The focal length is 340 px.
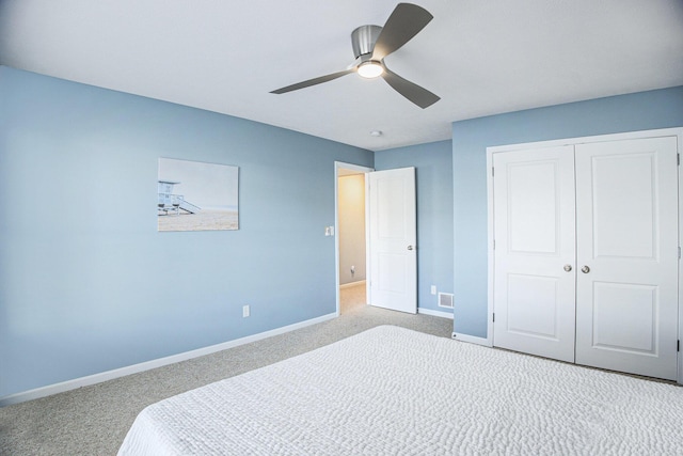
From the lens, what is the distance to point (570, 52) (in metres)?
2.27

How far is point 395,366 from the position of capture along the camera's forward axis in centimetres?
168

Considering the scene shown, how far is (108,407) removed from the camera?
240cm

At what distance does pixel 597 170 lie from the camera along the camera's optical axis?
3082 mm

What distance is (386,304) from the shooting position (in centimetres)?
523

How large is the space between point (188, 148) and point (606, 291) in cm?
404

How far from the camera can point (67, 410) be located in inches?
92.7

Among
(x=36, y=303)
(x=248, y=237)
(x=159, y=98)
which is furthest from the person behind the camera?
(x=248, y=237)

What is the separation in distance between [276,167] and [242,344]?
201cm

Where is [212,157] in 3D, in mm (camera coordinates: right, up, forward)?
(-1294, 709, 3465)

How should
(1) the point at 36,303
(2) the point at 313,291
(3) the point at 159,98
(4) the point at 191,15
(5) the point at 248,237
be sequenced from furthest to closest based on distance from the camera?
(2) the point at 313,291 > (5) the point at 248,237 > (3) the point at 159,98 > (1) the point at 36,303 > (4) the point at 191,15

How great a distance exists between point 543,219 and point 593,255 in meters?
0.51

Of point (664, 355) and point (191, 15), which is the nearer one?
point (191, 15)

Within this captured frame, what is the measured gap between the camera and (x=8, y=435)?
2.09m

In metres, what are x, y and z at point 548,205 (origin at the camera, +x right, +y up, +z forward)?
(1.98, 0.22, 3.31)

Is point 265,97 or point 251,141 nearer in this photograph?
point 265,97

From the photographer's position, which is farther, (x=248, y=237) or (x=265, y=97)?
(x=248, y=237)

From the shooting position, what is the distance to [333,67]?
2.49m

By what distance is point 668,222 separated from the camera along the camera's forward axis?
282 centimetres

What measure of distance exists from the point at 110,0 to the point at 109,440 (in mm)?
2443

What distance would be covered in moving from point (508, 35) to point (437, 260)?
3236mm

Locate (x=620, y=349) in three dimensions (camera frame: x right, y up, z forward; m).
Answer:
(2.43, -1.06, 3.00)

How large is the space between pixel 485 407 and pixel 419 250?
3.76 meters
